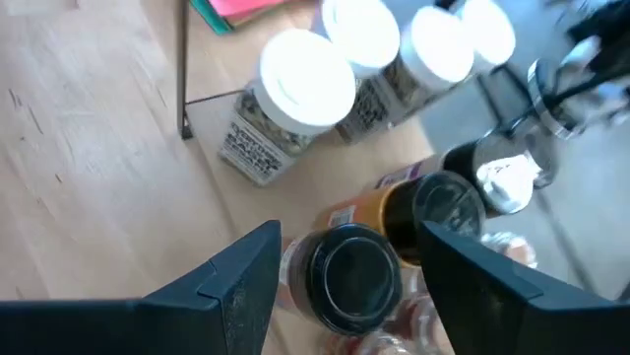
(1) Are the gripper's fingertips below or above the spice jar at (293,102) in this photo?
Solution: In the photo, the gripper's fingertips are below the spice jar at (293,102).
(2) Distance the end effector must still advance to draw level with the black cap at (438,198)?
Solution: About 4 cm.
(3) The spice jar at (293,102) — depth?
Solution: About 13 cm from the camera.
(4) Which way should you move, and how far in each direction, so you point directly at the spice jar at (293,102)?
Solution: About 2 cm left and 4 cm up.
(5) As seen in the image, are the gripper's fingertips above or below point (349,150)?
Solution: The gripper's fingertips appear below point (349,150) in the image.
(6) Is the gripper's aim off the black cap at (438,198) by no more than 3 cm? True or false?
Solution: False
